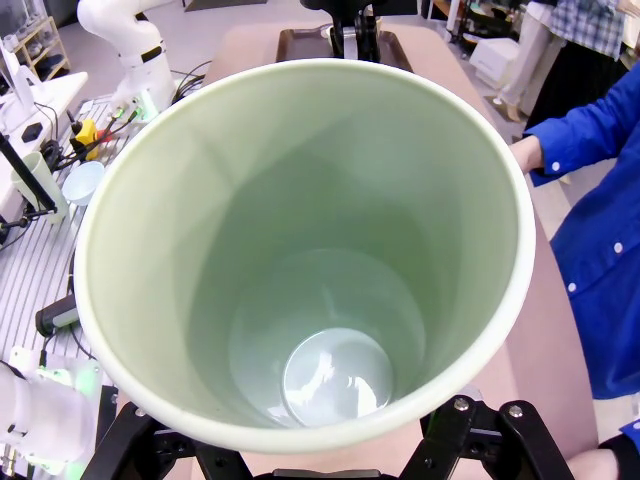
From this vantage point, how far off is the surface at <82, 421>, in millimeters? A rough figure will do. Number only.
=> 432
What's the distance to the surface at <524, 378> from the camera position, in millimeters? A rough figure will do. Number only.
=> 376
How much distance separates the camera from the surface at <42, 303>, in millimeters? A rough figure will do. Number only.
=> 561
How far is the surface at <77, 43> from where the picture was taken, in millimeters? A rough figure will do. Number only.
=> 2871
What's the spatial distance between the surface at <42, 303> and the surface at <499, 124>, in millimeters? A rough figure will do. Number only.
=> 2421
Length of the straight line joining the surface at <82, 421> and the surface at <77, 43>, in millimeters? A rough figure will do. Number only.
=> 4218
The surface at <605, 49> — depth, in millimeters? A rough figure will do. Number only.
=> 1037
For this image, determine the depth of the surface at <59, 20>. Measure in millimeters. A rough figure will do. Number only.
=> 3189
